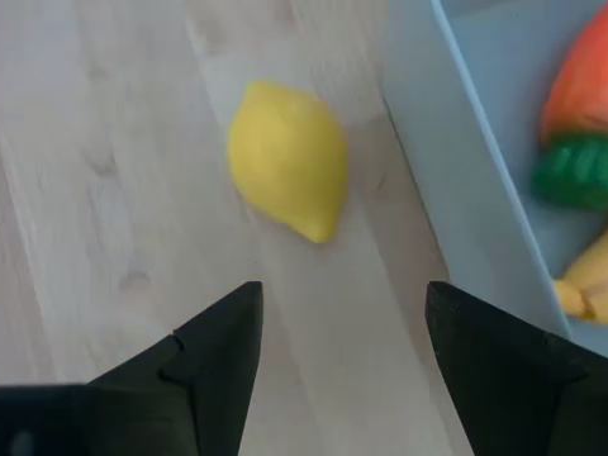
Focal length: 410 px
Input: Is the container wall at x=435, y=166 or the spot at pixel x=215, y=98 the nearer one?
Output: The container wall at x=435, y=166
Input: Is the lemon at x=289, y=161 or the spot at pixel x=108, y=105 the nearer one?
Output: The lemon at x=289, y=161
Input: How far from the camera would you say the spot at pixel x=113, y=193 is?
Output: 17.5 cm
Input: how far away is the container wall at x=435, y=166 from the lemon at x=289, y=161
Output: 4.9 cm
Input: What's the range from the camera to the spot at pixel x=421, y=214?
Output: 17.0 cm
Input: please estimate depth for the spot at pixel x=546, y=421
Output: 6.1 cm
